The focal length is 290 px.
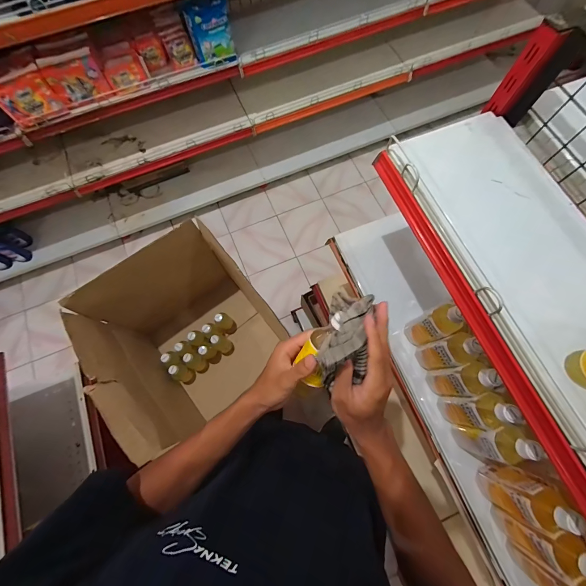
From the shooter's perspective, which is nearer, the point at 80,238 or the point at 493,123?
the point at 493,123

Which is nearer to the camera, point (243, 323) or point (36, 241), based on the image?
point (243, 323)

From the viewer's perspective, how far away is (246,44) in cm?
143.2

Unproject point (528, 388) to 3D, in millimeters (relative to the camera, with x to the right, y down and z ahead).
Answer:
(344, 139, 420)

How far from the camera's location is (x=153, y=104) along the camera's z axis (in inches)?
49.60

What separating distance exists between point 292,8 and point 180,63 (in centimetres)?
67.1

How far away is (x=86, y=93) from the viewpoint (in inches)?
42.71

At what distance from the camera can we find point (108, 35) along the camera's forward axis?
108.8 cm

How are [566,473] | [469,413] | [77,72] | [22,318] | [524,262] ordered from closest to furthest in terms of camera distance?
1. [566,473]
2. [524,262]
3. [469,413]
4. [77,72]
5. [22,318]

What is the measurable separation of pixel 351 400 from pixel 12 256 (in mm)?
1945

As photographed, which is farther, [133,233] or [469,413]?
[133,233]

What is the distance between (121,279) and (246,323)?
456 millimetres

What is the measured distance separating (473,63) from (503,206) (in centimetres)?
176.0

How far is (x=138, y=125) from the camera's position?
4.421 ft

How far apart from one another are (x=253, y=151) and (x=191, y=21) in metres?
0.677

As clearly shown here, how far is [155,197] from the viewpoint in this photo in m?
1.718

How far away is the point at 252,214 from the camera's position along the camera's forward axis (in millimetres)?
1722

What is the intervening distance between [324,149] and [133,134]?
1.034m

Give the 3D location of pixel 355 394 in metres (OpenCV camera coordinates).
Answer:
(0.075, 0.122, 0.346)

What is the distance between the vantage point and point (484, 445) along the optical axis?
54.3cm

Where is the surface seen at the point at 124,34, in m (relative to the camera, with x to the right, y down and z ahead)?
(-0.651, -0.998, 1.110)

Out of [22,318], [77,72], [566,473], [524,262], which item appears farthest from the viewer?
[22,318]

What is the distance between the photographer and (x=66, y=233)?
1669mm
